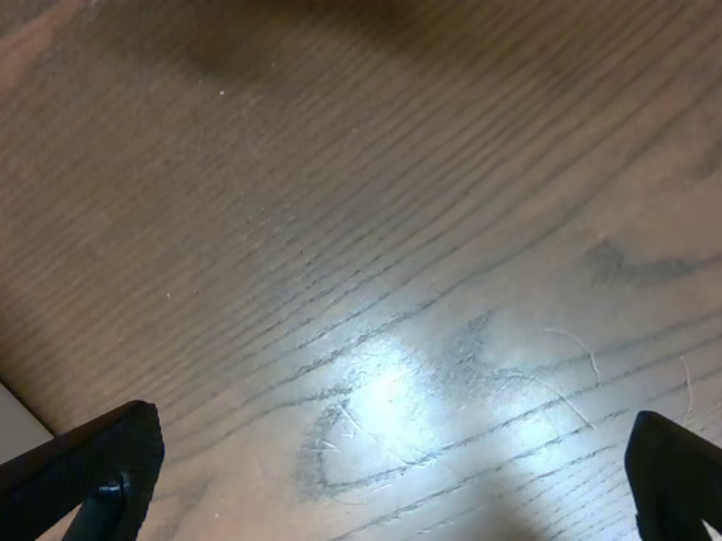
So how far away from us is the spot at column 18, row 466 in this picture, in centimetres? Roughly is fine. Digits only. 7
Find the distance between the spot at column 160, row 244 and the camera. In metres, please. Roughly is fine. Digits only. 0.21
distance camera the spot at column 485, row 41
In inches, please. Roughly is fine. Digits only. 7
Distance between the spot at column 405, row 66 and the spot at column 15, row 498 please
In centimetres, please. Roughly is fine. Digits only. 17
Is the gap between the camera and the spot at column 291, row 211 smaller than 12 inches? yep
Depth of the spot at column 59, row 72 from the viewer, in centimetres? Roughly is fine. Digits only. 19
